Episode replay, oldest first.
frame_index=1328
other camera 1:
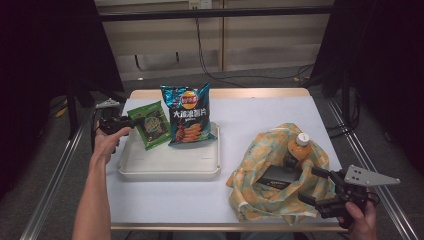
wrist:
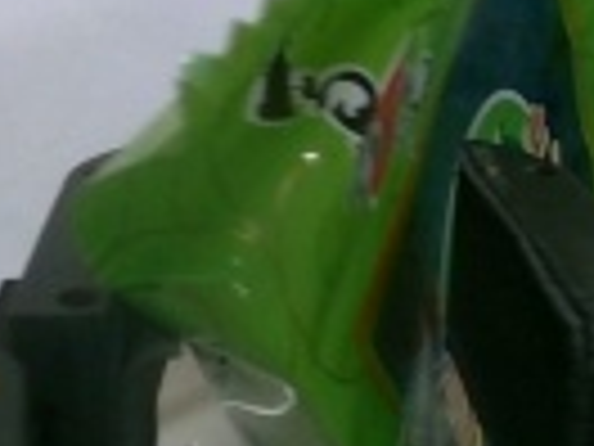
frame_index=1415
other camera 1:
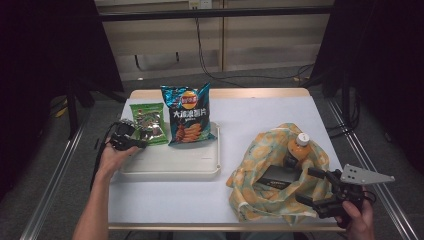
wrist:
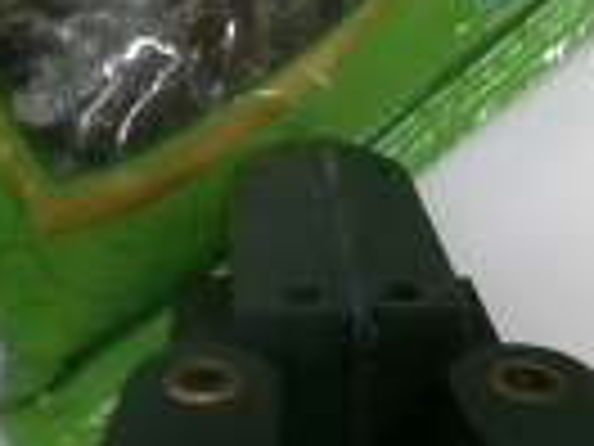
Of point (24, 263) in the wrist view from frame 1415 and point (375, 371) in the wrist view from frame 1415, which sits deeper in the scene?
point (24, 263) in the wrist view from frame 1415

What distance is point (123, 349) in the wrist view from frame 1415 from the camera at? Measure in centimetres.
9.4

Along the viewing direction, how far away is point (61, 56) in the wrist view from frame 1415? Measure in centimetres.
9.2

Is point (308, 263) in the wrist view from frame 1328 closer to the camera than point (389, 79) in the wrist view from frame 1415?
Yep.

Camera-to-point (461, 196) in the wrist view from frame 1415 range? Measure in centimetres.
12.5

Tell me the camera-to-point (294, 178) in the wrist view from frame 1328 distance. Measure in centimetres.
7.8

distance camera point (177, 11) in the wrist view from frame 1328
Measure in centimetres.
25.3

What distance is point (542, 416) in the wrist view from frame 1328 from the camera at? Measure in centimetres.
7.8

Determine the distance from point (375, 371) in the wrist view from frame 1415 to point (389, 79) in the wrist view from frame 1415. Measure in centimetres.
4.3

